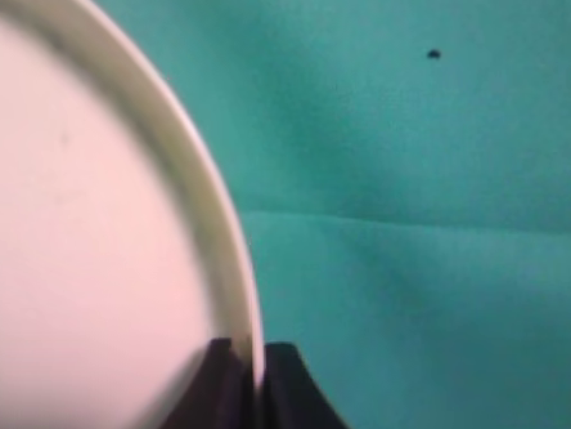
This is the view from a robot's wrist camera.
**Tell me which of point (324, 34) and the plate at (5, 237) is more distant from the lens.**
point (324, 34)

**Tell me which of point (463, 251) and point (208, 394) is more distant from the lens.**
point (463, 251)

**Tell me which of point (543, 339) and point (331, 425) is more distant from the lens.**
point (543, 339)

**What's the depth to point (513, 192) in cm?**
20.8 centimeters, roughly.

